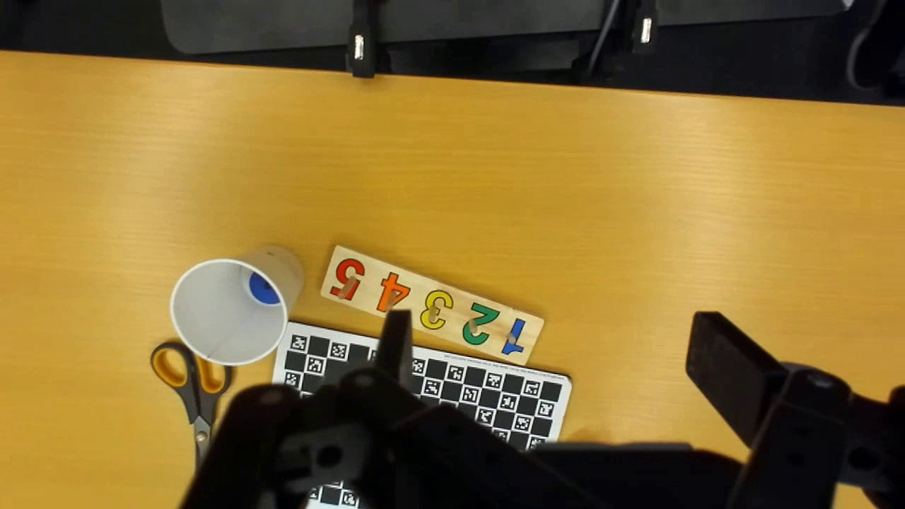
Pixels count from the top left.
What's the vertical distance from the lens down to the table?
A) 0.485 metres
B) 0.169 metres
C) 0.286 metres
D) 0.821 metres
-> A)
